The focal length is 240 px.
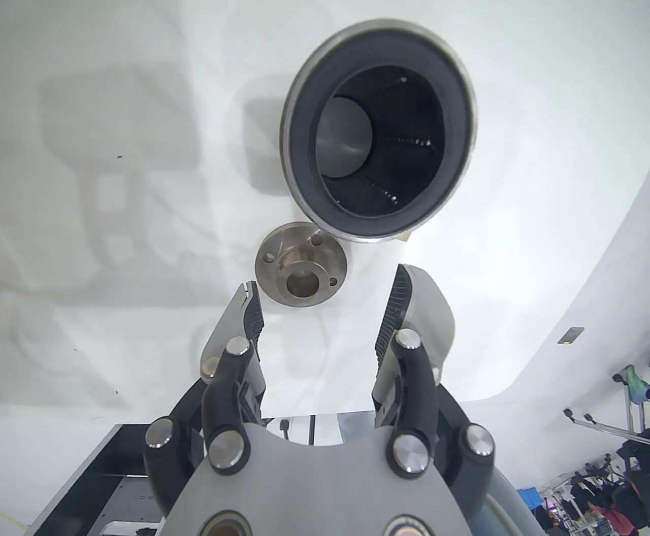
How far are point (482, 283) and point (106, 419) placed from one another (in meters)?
0.345

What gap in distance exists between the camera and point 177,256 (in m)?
0.146

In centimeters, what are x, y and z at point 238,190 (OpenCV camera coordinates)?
(-4.5, -4.3, 13.1)

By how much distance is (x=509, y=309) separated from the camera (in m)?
0.202

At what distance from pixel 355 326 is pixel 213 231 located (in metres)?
0.122

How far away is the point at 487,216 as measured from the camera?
155 millimetres

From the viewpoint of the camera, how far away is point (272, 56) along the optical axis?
0.334ft

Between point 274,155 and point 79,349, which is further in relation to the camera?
point 79,349

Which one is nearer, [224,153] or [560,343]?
[224,153]

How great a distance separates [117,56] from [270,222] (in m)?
0.101

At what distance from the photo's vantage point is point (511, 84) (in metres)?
0.116

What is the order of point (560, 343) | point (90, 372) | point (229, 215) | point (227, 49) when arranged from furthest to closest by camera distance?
point (560, 343) → point (90, 372) → point (229, 215) → point (227, 49)

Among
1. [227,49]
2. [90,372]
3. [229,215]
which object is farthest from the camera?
[90,372]

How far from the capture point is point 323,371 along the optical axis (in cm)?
21.5

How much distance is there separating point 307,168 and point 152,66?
0.099 metres

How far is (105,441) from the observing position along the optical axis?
1.484 ft

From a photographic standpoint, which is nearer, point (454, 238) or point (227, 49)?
point (227, 49)

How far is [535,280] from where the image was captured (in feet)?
0.621

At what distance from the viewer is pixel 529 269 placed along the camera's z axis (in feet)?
0.599

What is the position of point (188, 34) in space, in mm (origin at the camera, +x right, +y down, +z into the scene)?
(-56, -100, 94)

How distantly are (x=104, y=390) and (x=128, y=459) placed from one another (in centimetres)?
45.7

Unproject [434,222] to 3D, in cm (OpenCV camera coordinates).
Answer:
(7.0, -3.0, 15.4)

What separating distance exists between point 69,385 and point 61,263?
0.404ft
